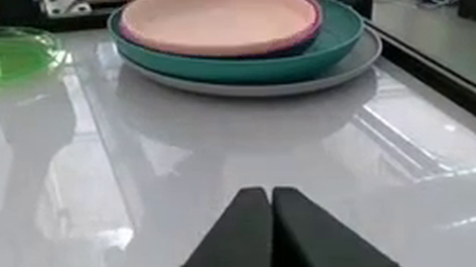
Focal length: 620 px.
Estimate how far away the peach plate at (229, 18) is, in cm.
59.2
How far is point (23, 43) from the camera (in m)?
0.66
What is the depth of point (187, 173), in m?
0.44
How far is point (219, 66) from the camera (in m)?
0.53
